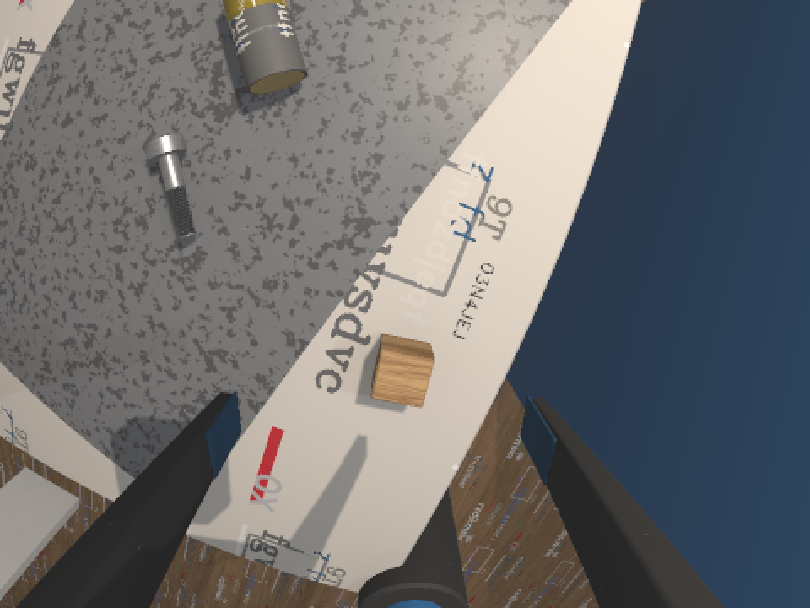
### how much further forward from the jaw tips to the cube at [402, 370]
11.7 cm.

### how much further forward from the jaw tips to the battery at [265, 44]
11.4 cm.

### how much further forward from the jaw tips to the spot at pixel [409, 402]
11.6 cm.

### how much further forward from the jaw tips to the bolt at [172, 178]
13.0 cm.

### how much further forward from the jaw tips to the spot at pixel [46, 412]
14.7 cm.

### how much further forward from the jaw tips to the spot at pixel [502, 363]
14.5 cm.

